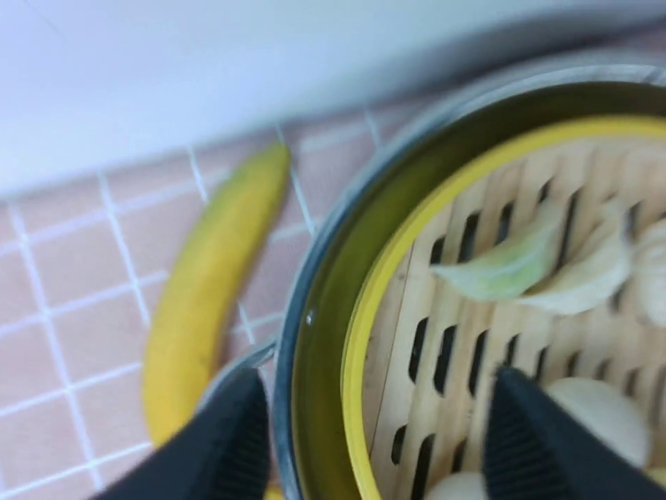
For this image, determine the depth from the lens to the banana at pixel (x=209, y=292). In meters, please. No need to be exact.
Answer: about 0.28 m
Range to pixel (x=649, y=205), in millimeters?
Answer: about 262 mm
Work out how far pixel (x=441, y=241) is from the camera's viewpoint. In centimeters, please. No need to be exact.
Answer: about 26 cm
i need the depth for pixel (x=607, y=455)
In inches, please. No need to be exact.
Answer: about 3 in
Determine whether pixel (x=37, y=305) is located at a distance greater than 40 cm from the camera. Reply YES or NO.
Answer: NO
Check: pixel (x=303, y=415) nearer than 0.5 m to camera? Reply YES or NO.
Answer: YES
